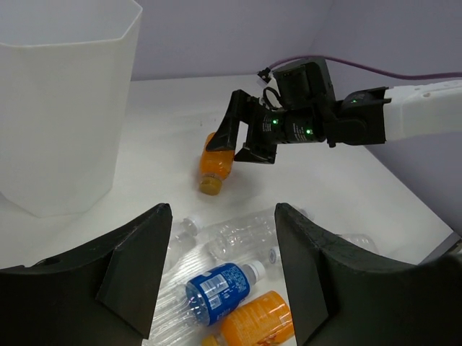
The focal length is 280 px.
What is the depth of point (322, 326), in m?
0.07
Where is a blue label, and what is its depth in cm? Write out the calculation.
Position in the image: (224, 286)
Edges: (212, 270), (232, 310)
Apparent span = sqrt((232 - 212)^2 + (310 - 270)^2) = 45 px
Physical span: about 5.8 cm
Depth = focal length * physical span / apparent span = 280 * 5.8 / 45 = 36.1 cm
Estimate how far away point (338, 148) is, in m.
0.78
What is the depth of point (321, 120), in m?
0.40
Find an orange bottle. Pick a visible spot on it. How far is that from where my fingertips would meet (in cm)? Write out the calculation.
Where the fingertips would meet: pixel (221, 207), depth: about 14.9 cm
Orange bottle: pixel (215, 166), depth: about 52.0 cm
Forward = object depth - fingertip depth = 52.0 - 14.9 = 37.1 cm
Right of the fingertips: about -2.6 cm
Down from the fingertips: about -3.6 cm
Total distance = sqrt(forward^2 + right^2 + down^2) = sqrt(37.1^2 + (-2.6)^2 + (-3.6)^2) = 37.4 cm
